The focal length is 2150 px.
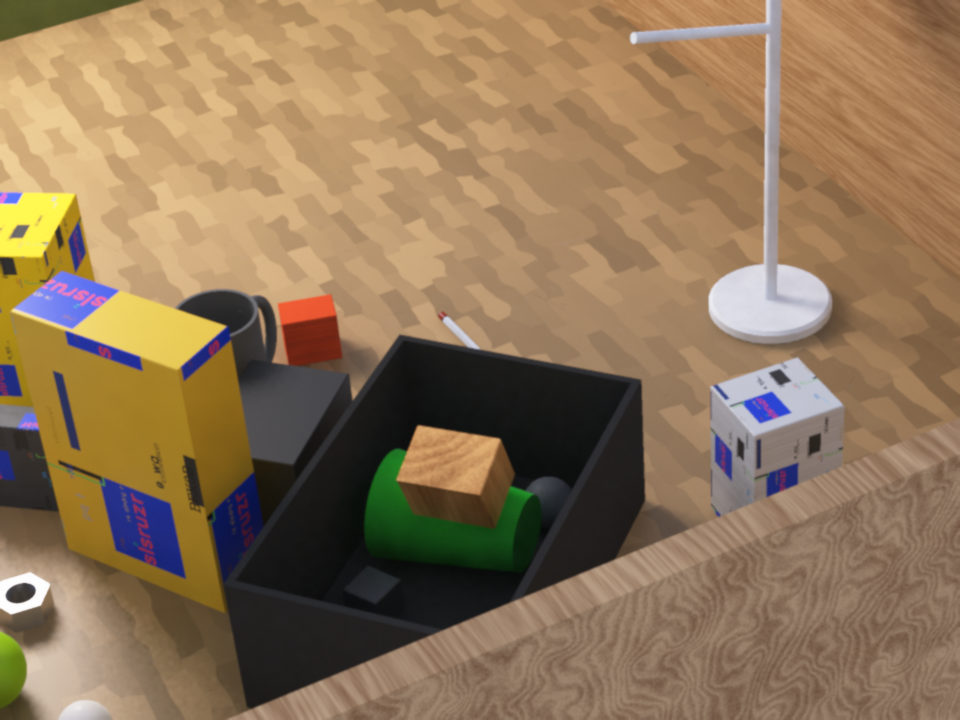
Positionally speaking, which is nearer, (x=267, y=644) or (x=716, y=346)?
(x=267, y=644)

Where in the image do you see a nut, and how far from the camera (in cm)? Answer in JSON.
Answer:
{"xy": [28, 610], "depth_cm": 161.0}

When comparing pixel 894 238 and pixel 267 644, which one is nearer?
pixel 267 644

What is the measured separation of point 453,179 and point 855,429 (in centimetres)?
53.1

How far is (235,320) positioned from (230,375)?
0.245 m

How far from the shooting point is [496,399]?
1677mm

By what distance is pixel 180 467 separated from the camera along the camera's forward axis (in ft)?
5.060

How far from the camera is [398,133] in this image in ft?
7.092

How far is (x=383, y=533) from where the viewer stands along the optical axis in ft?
5.246

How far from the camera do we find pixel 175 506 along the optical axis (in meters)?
1.574

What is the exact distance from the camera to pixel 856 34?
1.915 metres

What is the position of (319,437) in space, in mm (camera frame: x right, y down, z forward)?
(-125, 60, 1665)

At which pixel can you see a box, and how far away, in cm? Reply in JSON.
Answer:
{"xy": [771, 434], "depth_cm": 155.7}

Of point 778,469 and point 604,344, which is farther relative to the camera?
point 604,344

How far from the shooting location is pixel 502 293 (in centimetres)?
192.6

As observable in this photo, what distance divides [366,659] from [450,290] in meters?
0.551

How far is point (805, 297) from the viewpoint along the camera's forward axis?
1.865 meters

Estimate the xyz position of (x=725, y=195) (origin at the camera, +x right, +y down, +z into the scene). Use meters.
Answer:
(0.232, -0.155, 2.028)

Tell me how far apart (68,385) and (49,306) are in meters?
0.059
